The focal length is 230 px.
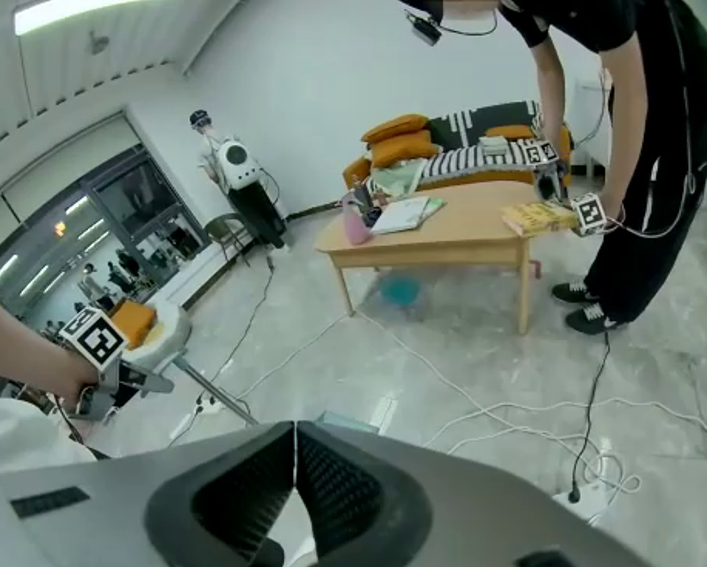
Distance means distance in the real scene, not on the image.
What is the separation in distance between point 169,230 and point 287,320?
2192 millimetres

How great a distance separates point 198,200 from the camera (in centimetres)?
245.7

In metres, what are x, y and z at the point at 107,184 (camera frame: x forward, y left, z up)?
(1.672, 2.728, 1.259)

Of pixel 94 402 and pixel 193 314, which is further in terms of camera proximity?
pixel 193 314

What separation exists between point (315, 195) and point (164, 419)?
289.9 cm

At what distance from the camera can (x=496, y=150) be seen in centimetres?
146.9

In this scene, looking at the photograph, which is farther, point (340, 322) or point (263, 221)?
point (263, 221)

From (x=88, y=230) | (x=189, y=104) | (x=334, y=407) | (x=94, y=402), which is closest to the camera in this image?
(x=94, y=402)

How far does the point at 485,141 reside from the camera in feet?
4.98

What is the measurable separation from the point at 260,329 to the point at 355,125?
2.22 metres

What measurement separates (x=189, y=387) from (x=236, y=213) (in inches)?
86.68

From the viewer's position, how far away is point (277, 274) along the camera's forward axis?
2.11 meters

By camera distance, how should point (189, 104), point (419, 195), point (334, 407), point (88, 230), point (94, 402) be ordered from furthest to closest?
1. point (189, 104)
2. point (88, 230)
3. point (419, 195)
4. point (334, 407)
5. point (94, 402)

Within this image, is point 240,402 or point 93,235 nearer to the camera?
point 240,402

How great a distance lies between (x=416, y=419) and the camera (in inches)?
30.52

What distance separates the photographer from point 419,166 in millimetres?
1784

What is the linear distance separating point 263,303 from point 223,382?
0.74m

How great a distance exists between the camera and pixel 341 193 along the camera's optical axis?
2820 mm

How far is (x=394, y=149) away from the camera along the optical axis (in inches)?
73.17

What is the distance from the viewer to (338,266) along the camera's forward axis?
3.727 feet

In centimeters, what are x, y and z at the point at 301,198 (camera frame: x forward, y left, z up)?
(304.2, 66.8, 116.6)

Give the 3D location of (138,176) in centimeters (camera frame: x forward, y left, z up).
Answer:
(197.5, 252.1, 140.4)

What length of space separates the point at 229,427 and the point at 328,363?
0.61 m
